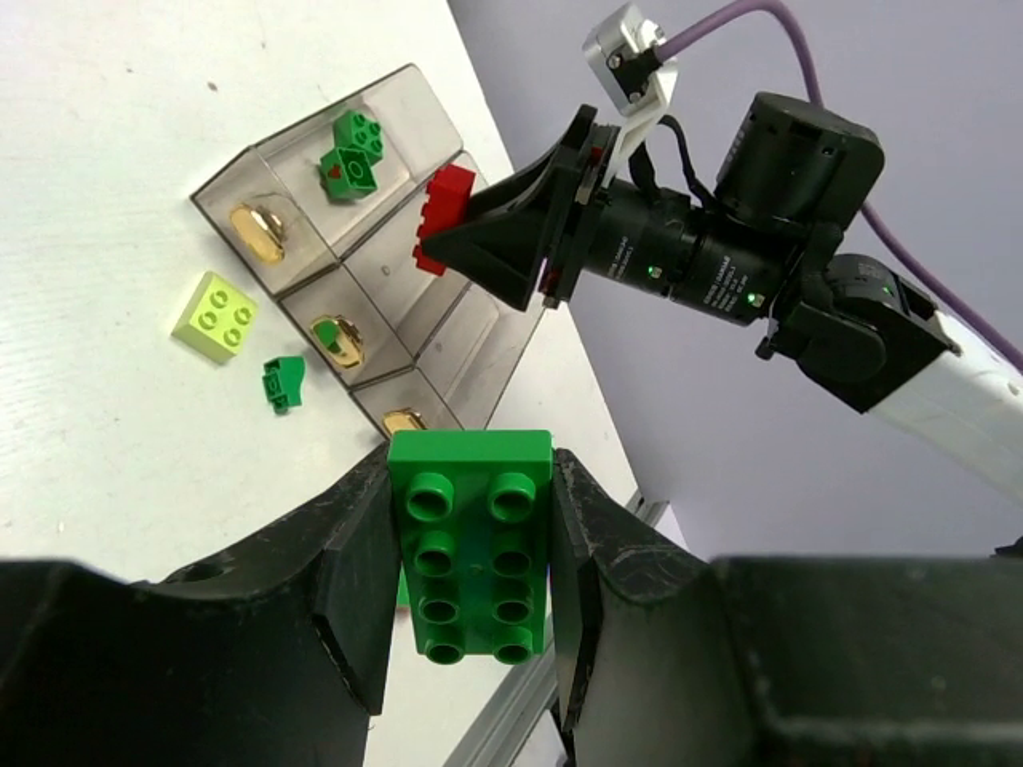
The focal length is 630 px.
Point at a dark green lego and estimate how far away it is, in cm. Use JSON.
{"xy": [470, 496], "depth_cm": 12.8}
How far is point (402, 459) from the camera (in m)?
0.124
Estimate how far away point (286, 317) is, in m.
0.416
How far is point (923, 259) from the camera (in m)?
0.633
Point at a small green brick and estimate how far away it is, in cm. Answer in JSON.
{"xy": [214, 323], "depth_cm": 34.6}
